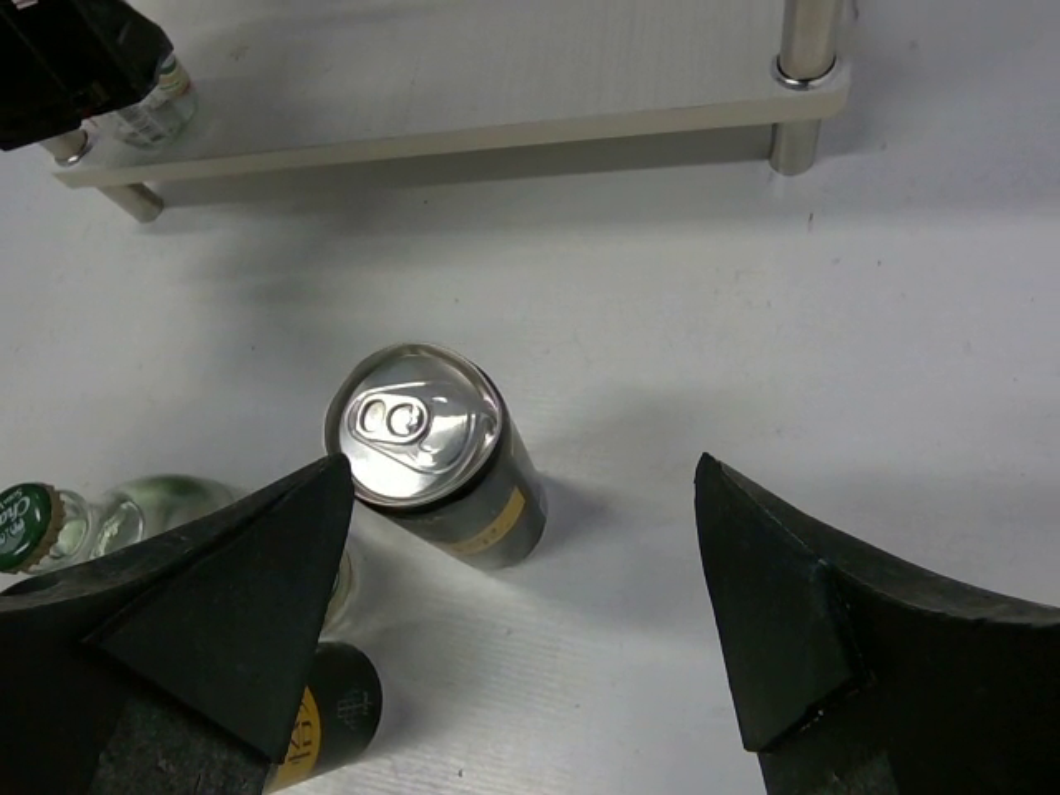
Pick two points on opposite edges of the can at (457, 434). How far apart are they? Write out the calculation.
Actual span: about 5.3 cm
Opposite edges: (400, 526), (491, 382)
Span in the image = sqrt((491 - 400)^2 + (526 - 382)^2) = 170 px
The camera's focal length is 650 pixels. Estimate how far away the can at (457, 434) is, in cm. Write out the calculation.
Depth = focal length * actual span / span in the image = 650 * 5.3 / 170 = 20.3 cm
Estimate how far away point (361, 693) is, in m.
0.293
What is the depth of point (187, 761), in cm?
8.4
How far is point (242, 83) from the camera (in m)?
0.416
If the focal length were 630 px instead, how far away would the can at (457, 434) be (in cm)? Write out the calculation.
Depth = focal length * actual span / span in the image = 630 * 5.3 / 170 = 19.6 cm
